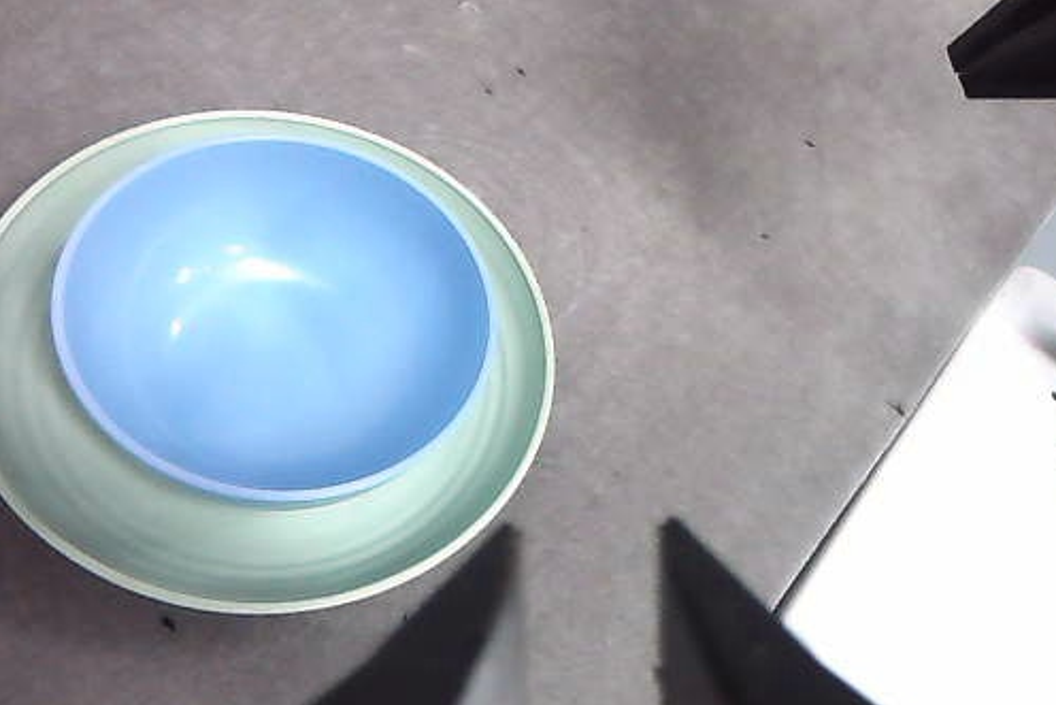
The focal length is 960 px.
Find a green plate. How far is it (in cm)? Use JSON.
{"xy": [182, 546], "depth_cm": 29.6}
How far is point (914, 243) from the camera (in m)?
0.527
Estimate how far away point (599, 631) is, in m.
0.356
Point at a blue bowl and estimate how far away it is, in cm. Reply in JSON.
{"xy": [271, 316], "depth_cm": 36.5}
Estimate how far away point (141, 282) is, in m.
0.341
